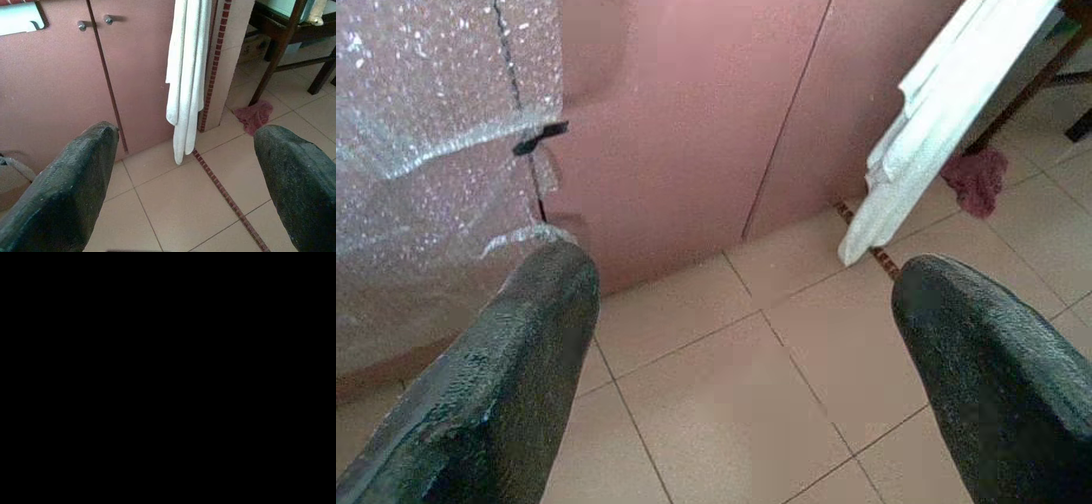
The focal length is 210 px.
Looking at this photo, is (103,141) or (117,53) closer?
(103,141)

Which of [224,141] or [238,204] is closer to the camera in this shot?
[238,204]

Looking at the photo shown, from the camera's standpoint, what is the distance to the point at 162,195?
83.3 cm

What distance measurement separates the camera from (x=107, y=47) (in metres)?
0.527

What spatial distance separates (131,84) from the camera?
0.641m

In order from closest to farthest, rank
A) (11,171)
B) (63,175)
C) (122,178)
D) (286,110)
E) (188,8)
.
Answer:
1. (63,175)
2. (188,8)
3. (11,171)
4. (122,178)
5. (286,110)

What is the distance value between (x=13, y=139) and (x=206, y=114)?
697mm

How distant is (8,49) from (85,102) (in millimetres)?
221

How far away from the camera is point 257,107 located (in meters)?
1.134

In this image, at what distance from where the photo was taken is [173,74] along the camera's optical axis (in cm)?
56.7

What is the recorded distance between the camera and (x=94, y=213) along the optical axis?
0.072m

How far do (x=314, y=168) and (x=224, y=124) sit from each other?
103.0 cm

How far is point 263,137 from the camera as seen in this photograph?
3.60 inches

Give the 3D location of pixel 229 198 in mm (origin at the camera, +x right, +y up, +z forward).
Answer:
(250, -298, 821)

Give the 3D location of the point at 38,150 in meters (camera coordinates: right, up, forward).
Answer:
(-0.394, -0.085, 0.641)

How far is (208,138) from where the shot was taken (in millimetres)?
1006

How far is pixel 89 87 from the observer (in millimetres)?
578

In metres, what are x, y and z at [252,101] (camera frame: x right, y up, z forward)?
(0.459, 0.117, 1.111)

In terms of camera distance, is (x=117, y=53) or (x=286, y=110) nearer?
(x=117, y=53)

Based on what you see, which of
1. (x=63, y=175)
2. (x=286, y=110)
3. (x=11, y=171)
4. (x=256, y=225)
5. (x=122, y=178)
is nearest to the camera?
(x=63, y=175)

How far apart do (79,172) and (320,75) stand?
1418 millimetres

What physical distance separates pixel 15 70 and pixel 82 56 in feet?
0.487

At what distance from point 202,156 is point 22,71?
730mm
